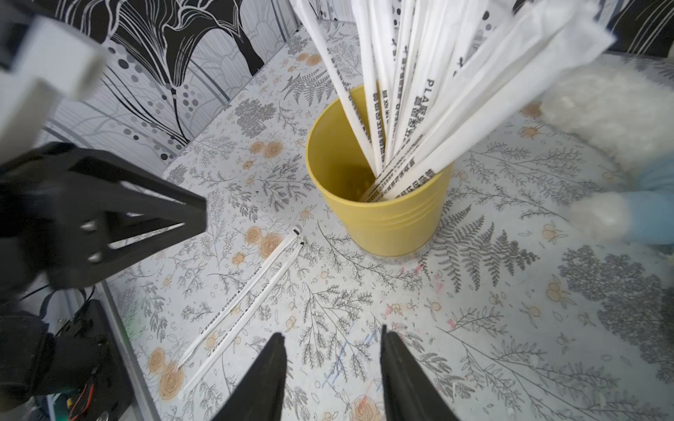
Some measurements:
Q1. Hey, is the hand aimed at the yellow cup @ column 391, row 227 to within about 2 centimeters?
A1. no

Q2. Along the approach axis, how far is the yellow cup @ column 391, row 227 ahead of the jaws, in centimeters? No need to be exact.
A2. roughly 10 centimeters

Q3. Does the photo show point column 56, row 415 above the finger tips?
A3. no

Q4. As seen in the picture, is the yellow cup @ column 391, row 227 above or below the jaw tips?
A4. above

